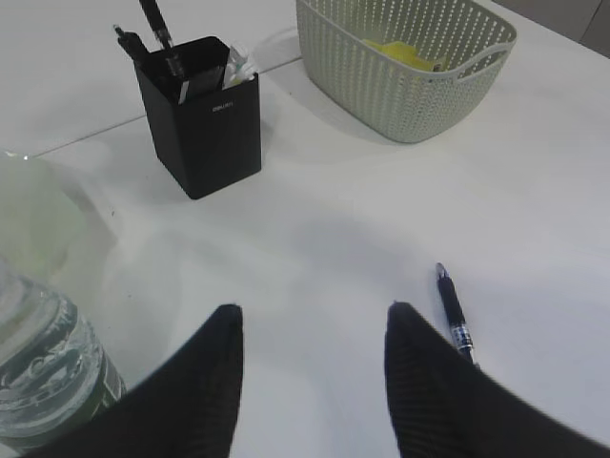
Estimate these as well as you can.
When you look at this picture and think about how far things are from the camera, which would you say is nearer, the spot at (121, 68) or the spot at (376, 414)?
spot at (376, 414)
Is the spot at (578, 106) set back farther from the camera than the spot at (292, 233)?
yes
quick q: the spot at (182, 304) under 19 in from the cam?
yes
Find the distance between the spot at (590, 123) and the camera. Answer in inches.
20.6
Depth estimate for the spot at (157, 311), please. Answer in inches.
13.7
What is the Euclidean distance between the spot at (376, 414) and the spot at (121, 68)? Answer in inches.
18.4
